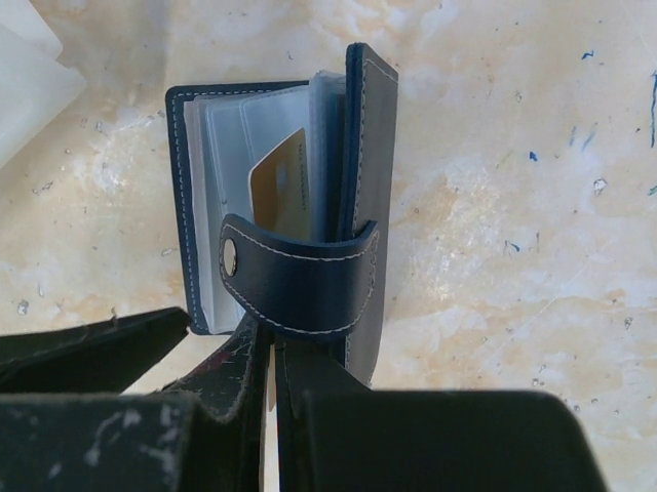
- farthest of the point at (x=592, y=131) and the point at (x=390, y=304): the point at (x=390, y=304)
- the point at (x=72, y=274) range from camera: 7.7 inches
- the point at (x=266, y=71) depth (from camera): 6.4 inches
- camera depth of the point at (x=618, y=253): 6.8 inches
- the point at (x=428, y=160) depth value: 6.6 inches
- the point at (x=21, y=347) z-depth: 3.9 inches
